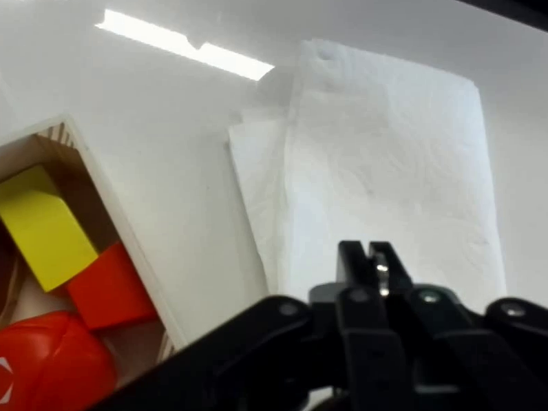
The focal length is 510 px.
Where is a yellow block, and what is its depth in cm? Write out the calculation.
Position in the image: (36, 215)
Endpoints: (12, 177), (73, 276)
Size in the image = √((73 - 12)² + (276 - 177)²) = 116 px
Actual size ≈ 5.9 cm
Distance = focal length · actual size / size in the image = 510 · 5.9 / 116 = 25.9 cm
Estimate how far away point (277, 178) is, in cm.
29.2
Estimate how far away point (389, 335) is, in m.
0.103
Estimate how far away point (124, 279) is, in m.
0.238
